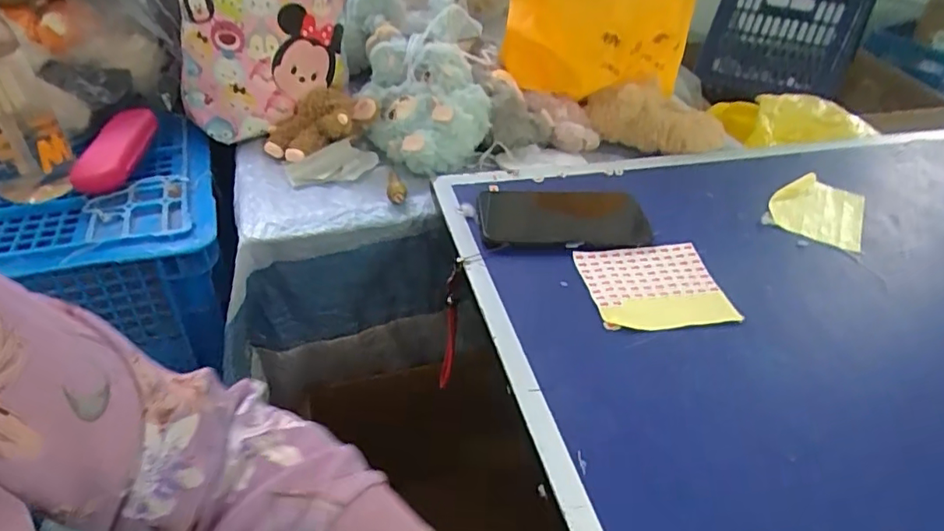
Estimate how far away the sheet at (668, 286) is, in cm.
51.4
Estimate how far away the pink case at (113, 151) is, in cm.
61.2
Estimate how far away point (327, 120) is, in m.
0.650
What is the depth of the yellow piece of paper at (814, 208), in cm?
62.5
